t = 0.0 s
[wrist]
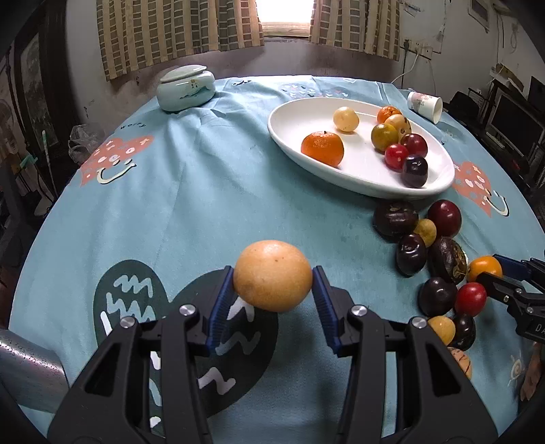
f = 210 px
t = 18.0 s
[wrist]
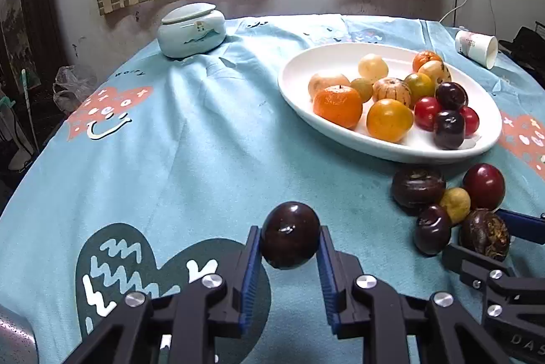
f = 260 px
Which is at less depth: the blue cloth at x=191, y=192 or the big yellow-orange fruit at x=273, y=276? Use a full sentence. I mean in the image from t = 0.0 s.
Between the blue cloth at x=191, y=192 and the big yellow-orange fruit at x=273, y=276, the one more in the foreground is the big yellow-orange fruit.
